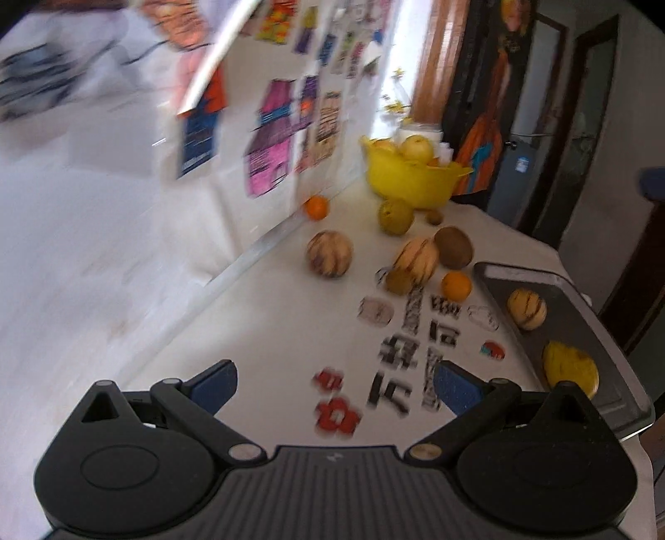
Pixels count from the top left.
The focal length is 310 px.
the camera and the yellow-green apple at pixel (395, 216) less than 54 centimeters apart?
Yes
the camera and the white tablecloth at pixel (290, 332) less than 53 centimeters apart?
Yes
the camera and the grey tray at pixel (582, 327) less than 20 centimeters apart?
No
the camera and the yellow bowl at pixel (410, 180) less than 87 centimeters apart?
Yes
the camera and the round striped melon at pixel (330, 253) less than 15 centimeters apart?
No
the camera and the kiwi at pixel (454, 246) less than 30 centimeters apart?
No
